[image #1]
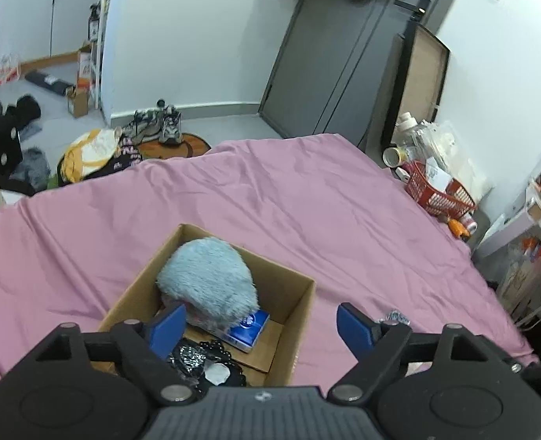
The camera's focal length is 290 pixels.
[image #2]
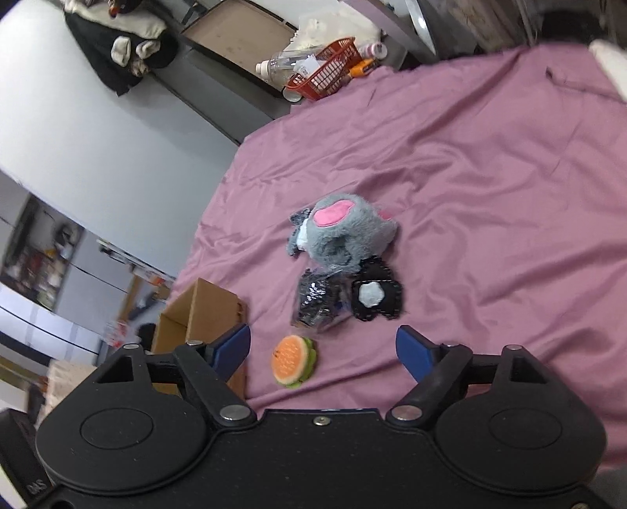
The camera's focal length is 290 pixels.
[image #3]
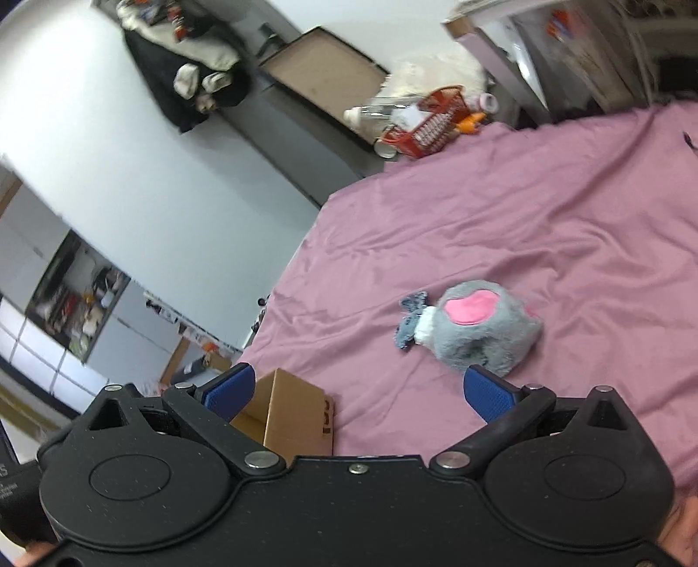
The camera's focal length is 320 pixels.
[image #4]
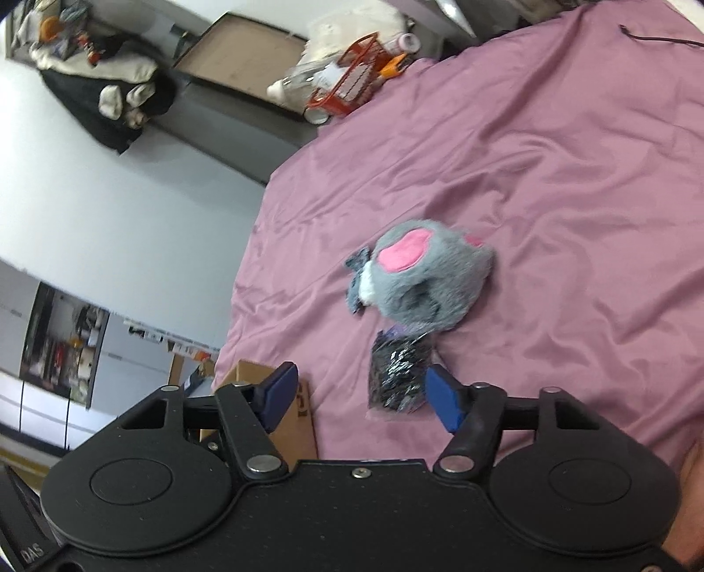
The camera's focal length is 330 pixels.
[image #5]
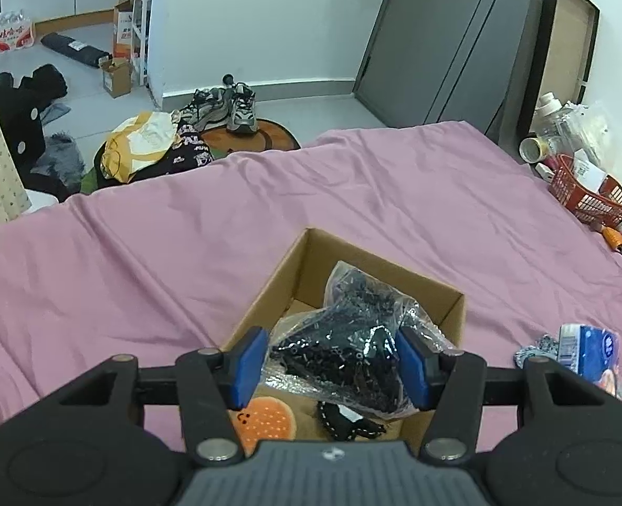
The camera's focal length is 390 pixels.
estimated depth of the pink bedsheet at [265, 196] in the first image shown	47.6 centimeters.
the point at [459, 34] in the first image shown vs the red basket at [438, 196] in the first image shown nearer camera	The red basket at [438, 196] in the first image shown.
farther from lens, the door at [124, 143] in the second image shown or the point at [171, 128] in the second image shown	The point at [171, 128] in the second image shown.
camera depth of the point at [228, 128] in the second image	158.5 centimeters.
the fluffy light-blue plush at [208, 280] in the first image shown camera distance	24.3 centimeters.
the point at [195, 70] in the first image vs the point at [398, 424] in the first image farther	The point at [195, 70] in the first image.
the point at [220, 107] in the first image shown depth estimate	149.5 centimeters.
